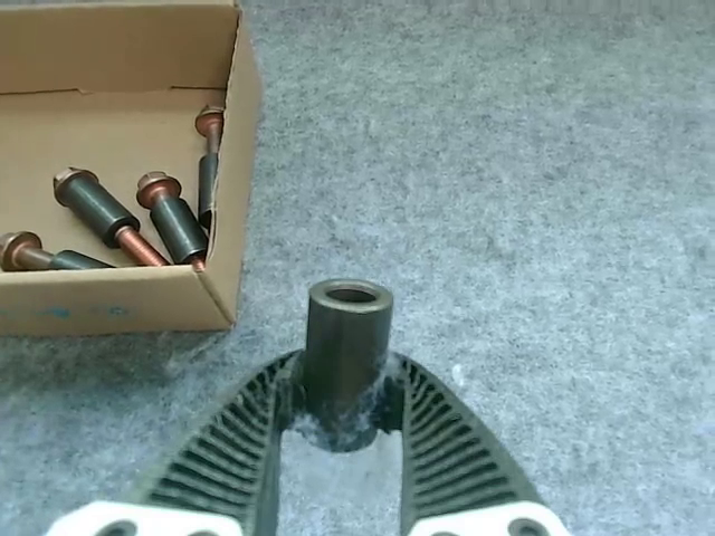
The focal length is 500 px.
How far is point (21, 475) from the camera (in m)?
0.19
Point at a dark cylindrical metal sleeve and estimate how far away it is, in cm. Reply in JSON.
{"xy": [182, 235], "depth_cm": 22.2}
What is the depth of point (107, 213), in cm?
22.7
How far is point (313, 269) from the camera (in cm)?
23.2
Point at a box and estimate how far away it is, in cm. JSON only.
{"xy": [107, 83], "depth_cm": 28.1}
